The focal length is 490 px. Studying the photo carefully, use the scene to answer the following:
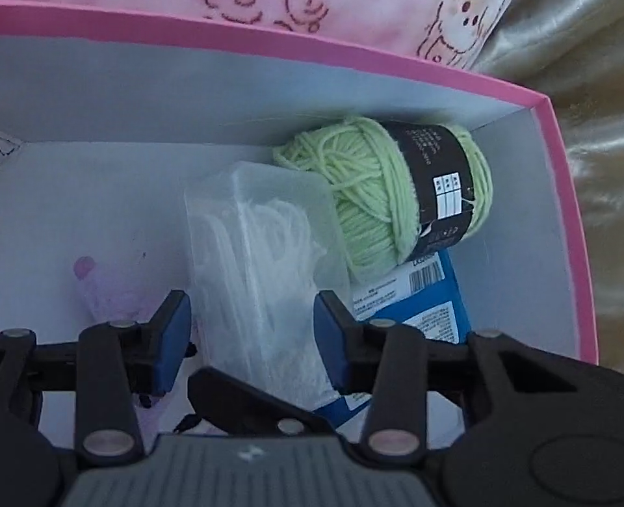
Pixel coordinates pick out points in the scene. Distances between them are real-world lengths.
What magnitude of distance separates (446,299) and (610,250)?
13.81 inches

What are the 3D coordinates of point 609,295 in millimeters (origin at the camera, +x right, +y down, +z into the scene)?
(353, 60, 496)

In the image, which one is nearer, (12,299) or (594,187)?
(12,299)

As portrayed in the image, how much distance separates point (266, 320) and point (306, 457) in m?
0.084

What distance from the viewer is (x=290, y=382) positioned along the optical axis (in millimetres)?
149

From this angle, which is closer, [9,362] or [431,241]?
[9,362]

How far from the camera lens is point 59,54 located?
12.3 centimetres

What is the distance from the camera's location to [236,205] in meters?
0.144

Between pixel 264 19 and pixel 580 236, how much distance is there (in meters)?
0.206

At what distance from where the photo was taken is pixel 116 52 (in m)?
0.131

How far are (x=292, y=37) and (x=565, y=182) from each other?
0.604 ft

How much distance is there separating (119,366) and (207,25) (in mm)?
102

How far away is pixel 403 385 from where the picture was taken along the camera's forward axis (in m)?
0.082

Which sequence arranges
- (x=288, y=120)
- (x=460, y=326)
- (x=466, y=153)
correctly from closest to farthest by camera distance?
(x=288, y=120) < (x=466, y=153) < (x=460, y=326)

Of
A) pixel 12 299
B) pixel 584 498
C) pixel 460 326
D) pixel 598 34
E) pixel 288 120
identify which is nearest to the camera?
pixel 584 498

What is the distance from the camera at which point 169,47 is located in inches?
5.38

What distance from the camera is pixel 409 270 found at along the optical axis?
0.271m

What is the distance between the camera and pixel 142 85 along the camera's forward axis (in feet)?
0.520

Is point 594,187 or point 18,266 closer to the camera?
point 18,266

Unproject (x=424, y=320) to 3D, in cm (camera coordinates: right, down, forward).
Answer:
(6.7, 4.0, 28.1)

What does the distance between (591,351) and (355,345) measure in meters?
0.200

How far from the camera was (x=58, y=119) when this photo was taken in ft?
0.564

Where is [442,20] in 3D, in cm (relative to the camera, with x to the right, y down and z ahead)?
(8.7, -14.4, 27.5)
